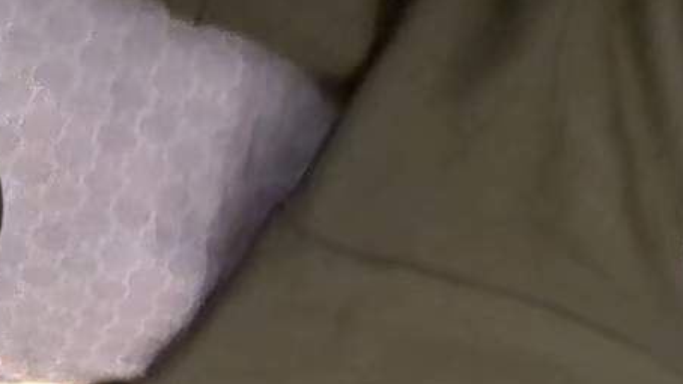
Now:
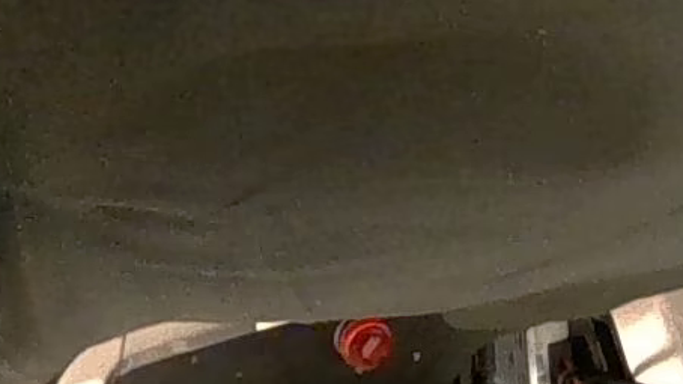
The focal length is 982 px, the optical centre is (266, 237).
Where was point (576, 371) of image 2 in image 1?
out of view
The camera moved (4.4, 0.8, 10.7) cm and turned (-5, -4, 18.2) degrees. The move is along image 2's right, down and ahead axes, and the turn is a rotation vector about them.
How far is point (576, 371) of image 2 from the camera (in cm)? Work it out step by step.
Match in image 1: out of view, so can't triangulate
Depth by eye: about 61.3 cm
